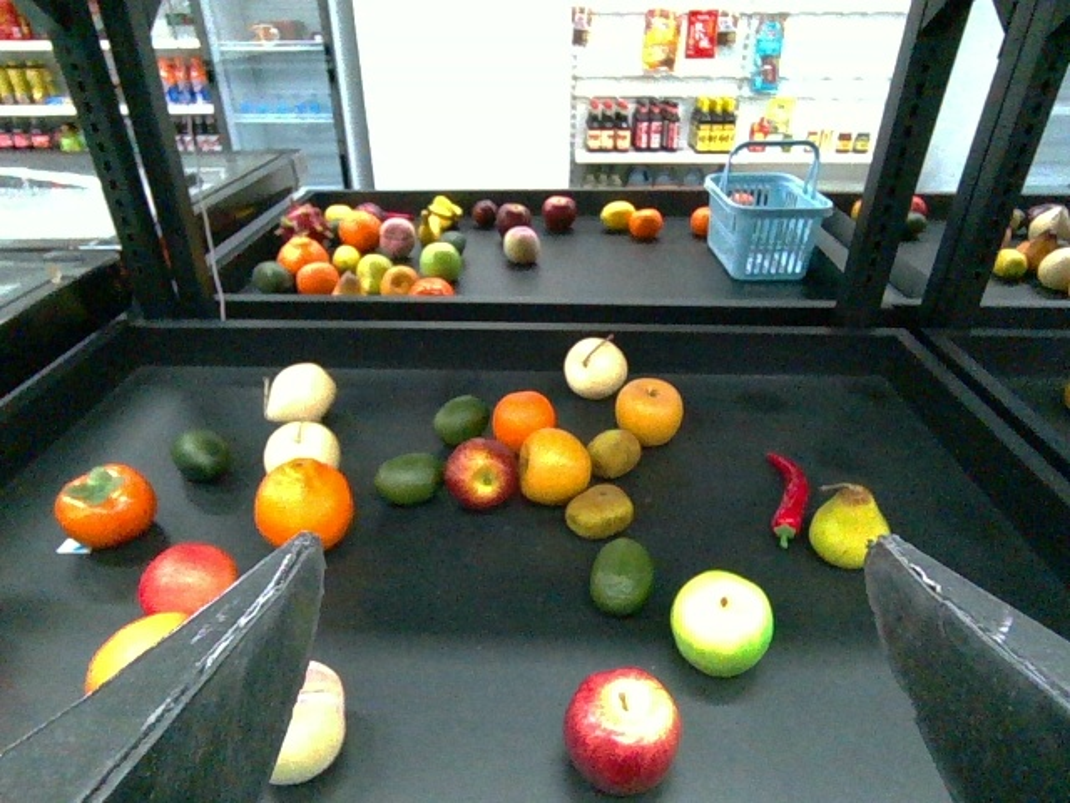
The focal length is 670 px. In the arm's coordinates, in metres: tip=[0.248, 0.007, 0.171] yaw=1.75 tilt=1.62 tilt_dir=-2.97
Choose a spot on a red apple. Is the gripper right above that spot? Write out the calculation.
Red apple: pixel (622, 730)
Going straight down, the gripper lands: below the picture
Gap right in the picture ≈ 0.043 m
Gap up in the picture ≈ 0.219 m
Picture right, in the arm's axes = (cos(yaw), sin(yaw)) = (cos(1.75), sin(1.75)) = (-0.178, 0.984)
Picture up, in the arm's axes = (-sin(yaw), cos(yaw)) = (-0.984, -0.178)
Move = gap right × picture right + gap up × picture up = 0.043 × (-0.178, 0.984) + 0.219 × (-0.984, -0.178) = (-0.223, 0.003) m
Target = tip + move = (0.248, 0.007) + (-0.223, 0.003) = (0.025, 0.010) m
Distance to move = √((-0.223)² + 0.003²) = 0.223 m
Lined up (within 0.02 m)? 0.223 ≥ 0.02, so no
